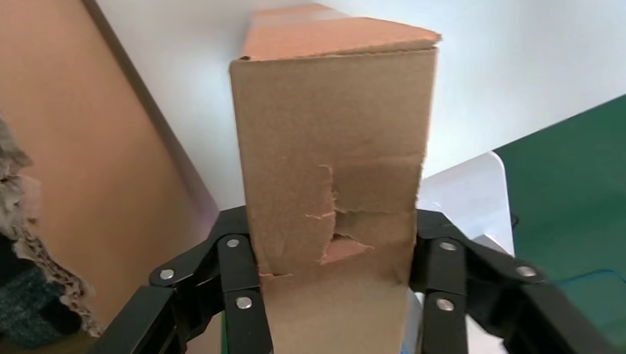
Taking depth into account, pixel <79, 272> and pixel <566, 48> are 44.6 cm apart.
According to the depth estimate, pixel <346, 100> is 9.9 cm from the camera.
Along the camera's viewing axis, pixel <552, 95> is 40.1 cm out.
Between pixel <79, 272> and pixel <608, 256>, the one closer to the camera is pixel <79, 272>.
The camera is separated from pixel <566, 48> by 38.2 cm.
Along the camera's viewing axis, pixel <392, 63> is 9.6 cm out.
